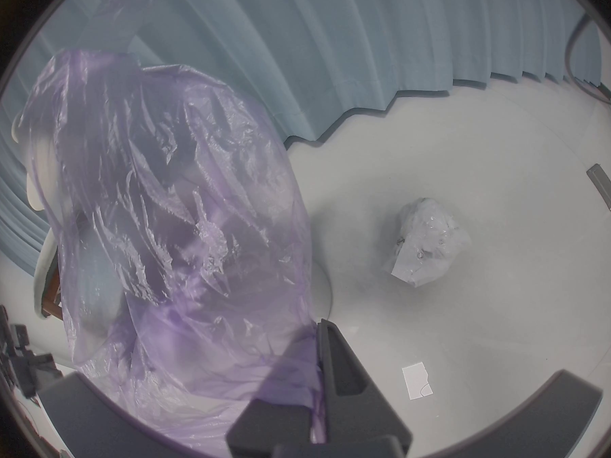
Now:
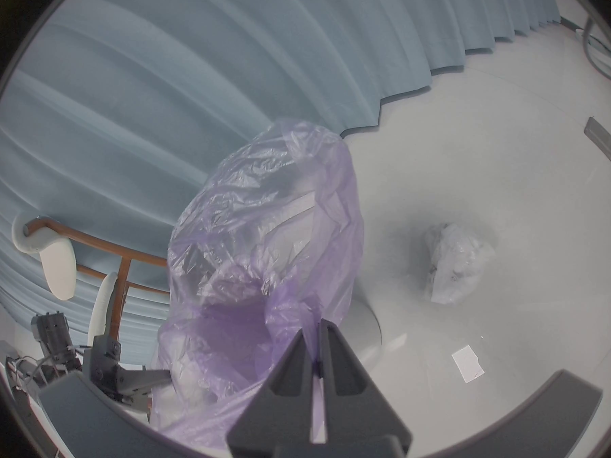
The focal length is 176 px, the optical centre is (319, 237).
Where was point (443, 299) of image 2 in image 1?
[405, 275]
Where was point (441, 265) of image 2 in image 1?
[410, 238]
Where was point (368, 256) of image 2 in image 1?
[340, 223]
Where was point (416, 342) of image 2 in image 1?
[366, 320]
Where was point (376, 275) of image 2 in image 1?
[343, 242]
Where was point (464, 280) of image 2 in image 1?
[432, 261]
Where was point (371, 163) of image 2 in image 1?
[369, 142]
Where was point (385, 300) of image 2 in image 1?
[345, 268]
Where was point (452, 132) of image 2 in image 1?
[455, 133]
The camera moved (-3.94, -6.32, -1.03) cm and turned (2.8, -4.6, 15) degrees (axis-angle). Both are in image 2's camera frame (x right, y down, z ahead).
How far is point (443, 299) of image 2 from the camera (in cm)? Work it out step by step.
Same point in image 1: (405, 275)
Lens distortion: too large to triangulate
Depth ≈ 21.6 cm
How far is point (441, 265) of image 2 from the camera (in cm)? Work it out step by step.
Same point in image 1: (410, 238)
Lens distortion: too large to triangulate
Depth ≈ 22.3 cm
